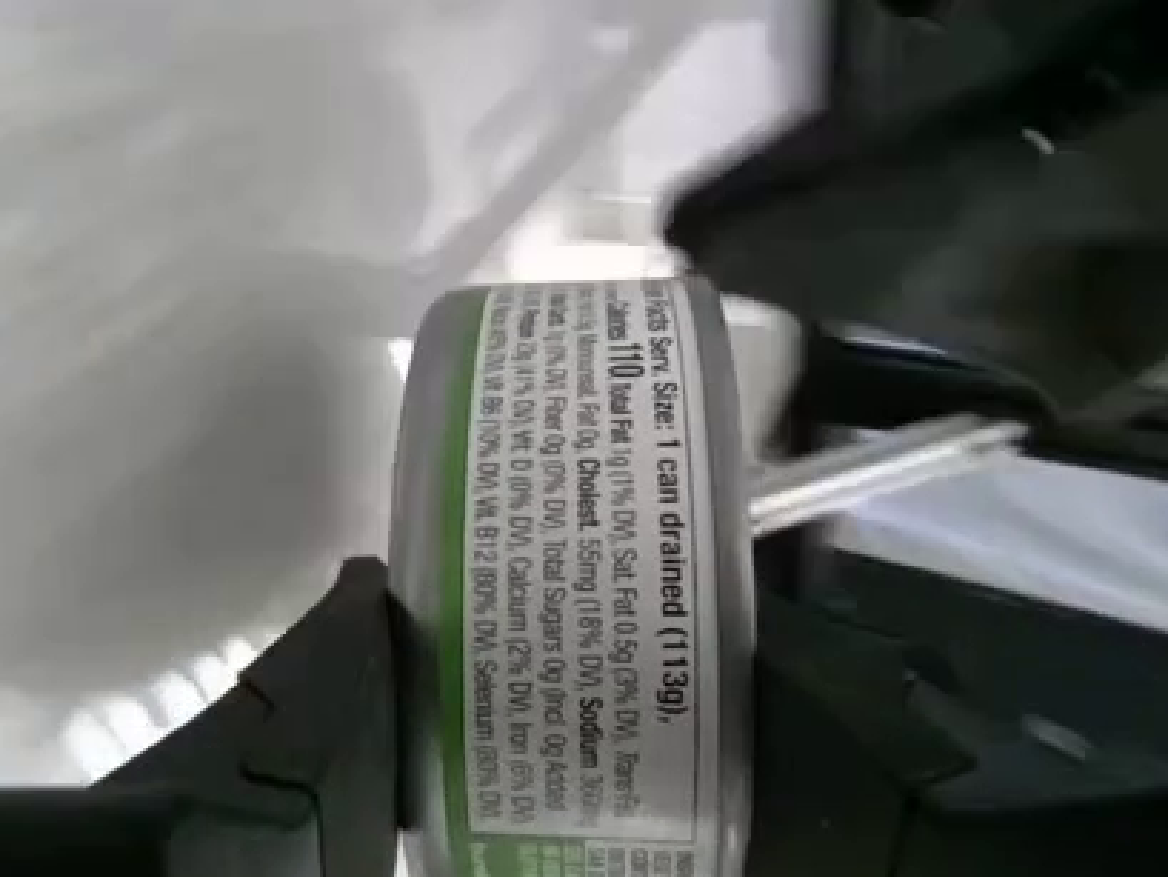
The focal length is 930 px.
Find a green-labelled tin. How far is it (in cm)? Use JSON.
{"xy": [575, 612], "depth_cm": 8.4}
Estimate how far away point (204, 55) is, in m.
0.113
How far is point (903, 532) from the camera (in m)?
2.141
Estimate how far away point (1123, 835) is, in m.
0.041
